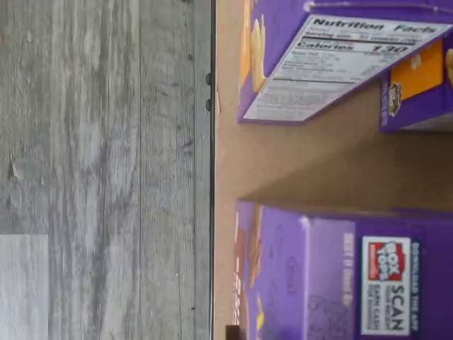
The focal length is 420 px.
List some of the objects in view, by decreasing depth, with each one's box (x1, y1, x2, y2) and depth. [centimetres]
1. purple snack box: [380, 35, 453, 132]; 24.9 cm
2. purple snack box: [239, 0, 453, 123]; 15.4 cm
3. purple snack box: [233, 201, 453, 340]; 11.8 cm

